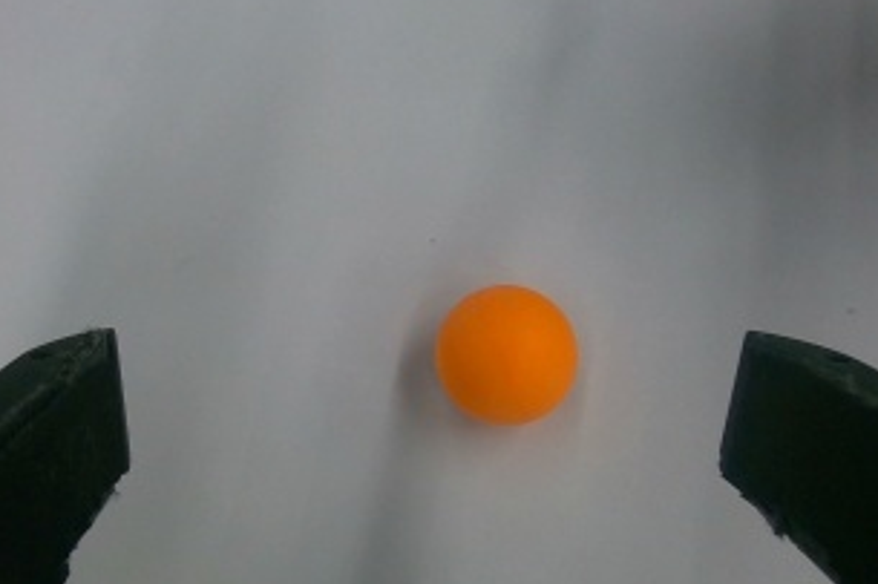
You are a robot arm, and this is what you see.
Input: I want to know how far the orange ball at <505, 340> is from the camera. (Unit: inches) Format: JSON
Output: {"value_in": 6.3}
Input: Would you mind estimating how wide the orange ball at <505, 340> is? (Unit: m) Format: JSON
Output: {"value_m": 0.037}
